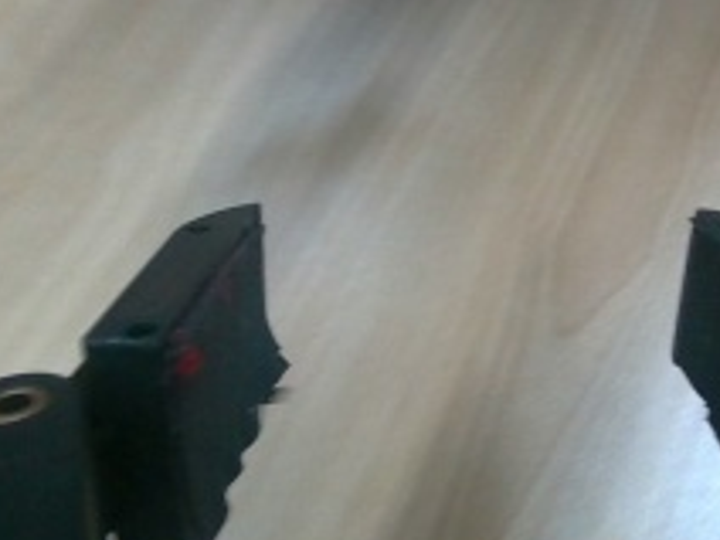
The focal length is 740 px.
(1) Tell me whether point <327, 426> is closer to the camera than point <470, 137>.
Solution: Yes
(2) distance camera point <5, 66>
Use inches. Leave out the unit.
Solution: 8.9
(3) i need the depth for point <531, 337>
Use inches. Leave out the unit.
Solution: 6.9
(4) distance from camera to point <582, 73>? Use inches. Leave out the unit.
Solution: 8.2
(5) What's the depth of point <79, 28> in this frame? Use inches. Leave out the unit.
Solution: 9.1
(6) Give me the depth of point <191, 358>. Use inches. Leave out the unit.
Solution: 3.1
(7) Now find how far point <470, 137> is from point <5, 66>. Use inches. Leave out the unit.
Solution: 5.6
